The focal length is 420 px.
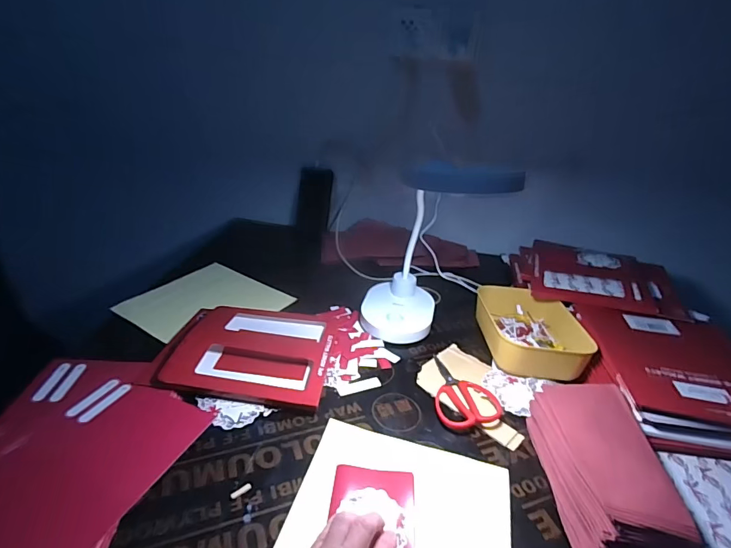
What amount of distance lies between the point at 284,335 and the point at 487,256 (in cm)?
56.8

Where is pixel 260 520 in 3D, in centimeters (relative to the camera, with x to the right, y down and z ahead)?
(-10.2, 23.8, 40.7)

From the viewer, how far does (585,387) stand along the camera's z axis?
525 mm

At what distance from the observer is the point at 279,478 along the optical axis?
17.55 inches

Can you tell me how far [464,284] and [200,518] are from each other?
54.4 centimetres

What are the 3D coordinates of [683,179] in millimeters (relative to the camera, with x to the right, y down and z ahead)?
(554, -165, 734)

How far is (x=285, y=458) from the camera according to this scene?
1.536 ft

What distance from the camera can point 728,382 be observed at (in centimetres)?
53.3

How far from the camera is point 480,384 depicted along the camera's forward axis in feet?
1.92

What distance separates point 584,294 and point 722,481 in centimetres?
30.8

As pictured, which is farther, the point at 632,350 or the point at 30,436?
the point at 632,350

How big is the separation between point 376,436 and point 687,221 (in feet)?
2.20

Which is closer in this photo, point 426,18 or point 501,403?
point 501,403

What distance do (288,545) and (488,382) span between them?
32.5cm

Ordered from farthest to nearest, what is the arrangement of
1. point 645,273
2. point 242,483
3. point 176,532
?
1. point 645,273
2. point 242,483
3. point 176,532

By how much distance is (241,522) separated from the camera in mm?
405

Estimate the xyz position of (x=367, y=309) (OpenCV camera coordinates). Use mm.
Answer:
(3, 58, 696)

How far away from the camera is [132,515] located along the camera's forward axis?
396mm

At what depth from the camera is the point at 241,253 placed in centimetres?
105.3

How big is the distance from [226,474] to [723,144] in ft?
2.80

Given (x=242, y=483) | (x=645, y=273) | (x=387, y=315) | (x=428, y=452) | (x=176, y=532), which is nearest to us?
(x=176, y=532)

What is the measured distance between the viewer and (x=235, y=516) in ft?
1.34
